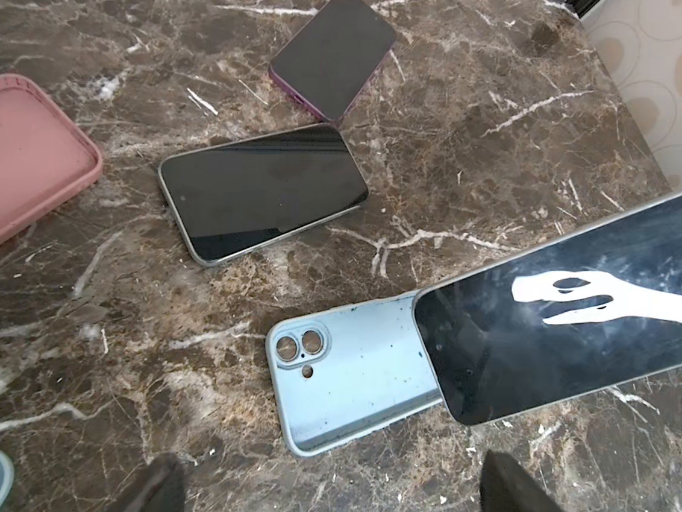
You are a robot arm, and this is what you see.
Question: Relative to the pale blue rubbery case at (x=372, y=383), is the gripper positioned on the left or the right in this image?
Answer: Left

Question: On screen, relative to the dark phone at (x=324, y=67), is the pale blue rubbery case at (x=372, y=383) up or down?
Answer: Down

